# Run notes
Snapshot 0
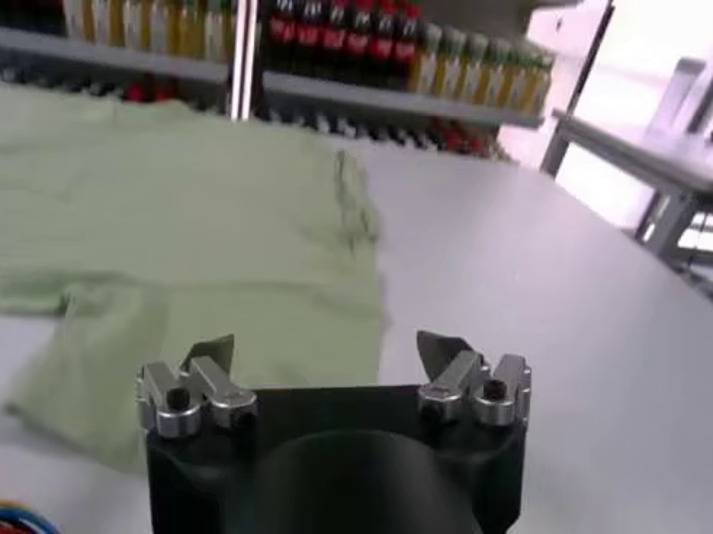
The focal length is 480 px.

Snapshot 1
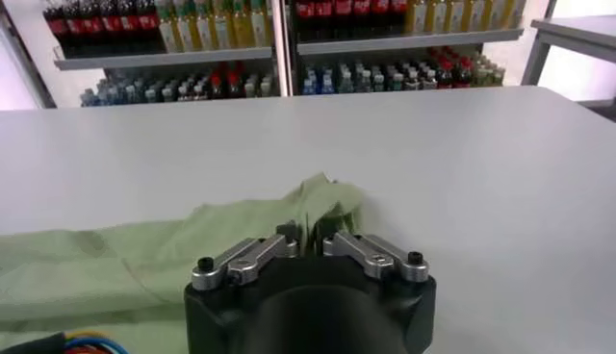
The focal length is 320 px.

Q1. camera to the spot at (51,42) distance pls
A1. Approx. 1.770 m.

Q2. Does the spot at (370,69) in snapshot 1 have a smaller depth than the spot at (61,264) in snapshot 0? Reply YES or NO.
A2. NO.

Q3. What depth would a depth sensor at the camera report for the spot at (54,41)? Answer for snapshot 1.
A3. Approx. 1.775 m.

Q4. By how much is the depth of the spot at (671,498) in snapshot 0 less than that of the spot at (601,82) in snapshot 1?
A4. 1.429 m.

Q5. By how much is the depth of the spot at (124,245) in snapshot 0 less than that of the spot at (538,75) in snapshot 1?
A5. 0.642 m.

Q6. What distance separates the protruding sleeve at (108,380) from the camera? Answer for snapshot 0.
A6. Approx. 0.297 m.

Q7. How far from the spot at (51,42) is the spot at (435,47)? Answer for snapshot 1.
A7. Approx. 2.065 m.

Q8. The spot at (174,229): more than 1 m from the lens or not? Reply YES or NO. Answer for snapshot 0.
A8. NO.

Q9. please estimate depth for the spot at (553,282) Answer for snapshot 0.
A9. Approx. 0.530 m.

